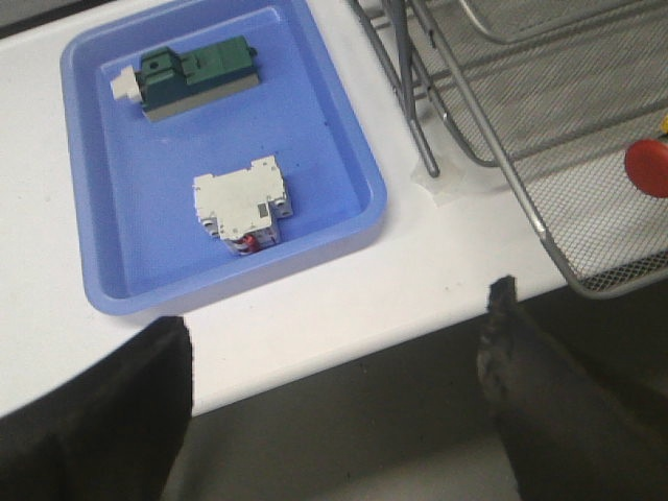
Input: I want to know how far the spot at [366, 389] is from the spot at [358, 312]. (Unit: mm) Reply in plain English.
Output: A straight line from the spot at [366, 389] to the spot at [358, 312] would be 820 mm long.
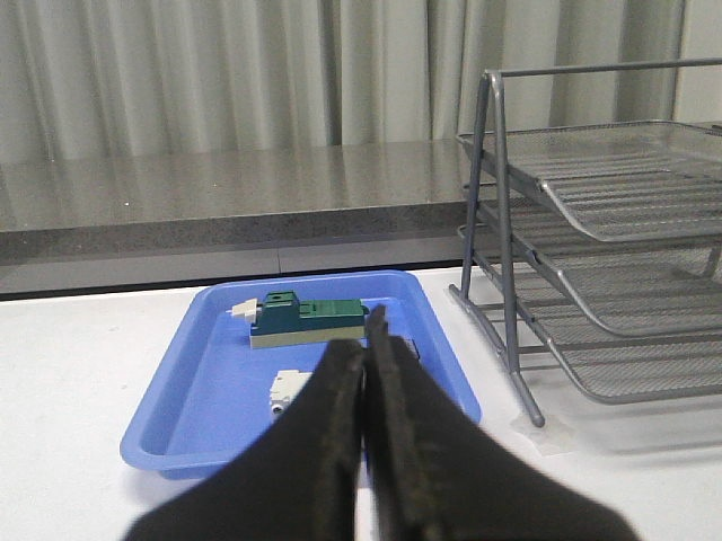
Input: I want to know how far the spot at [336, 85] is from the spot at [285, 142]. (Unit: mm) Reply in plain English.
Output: A straight line from the spot at [336, 85] to the spot at [285, 142] would be 185 mm long.
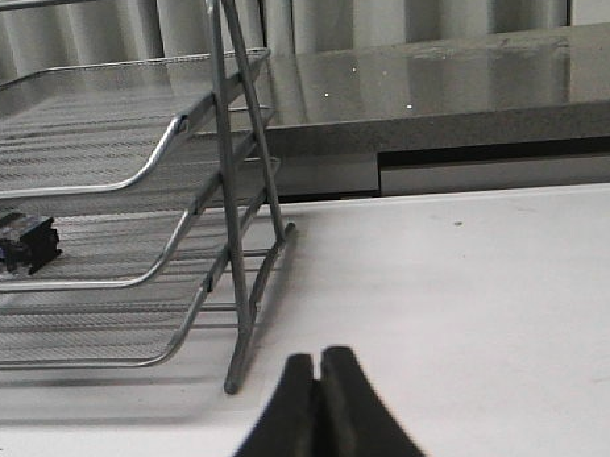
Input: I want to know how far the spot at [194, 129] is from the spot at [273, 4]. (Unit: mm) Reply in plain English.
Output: A straight line from the spot at [194, 129] to the spot at [273, 4] would be 967 mm long.
